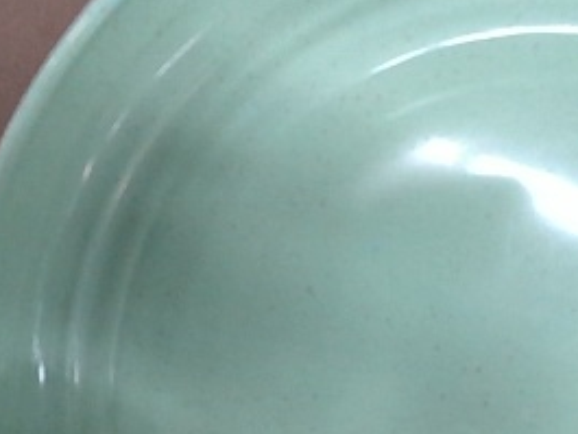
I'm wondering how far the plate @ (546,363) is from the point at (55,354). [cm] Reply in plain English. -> The distance of the point at (55,354) from the plate @ (546,363) is about 8.7 cm.
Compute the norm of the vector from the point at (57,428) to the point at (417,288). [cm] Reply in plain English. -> In the real scene, the point at (57,428) and the point at (417,288) are separated by 6.9 cm, point to point.
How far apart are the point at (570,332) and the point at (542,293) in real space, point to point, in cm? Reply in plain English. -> The estimated distance from the point at (542,293) to the point at (570,332) is 0.9 cm.
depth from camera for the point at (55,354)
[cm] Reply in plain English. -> The z-distance from the camera to the point at (55,354) is 15.0 cm.
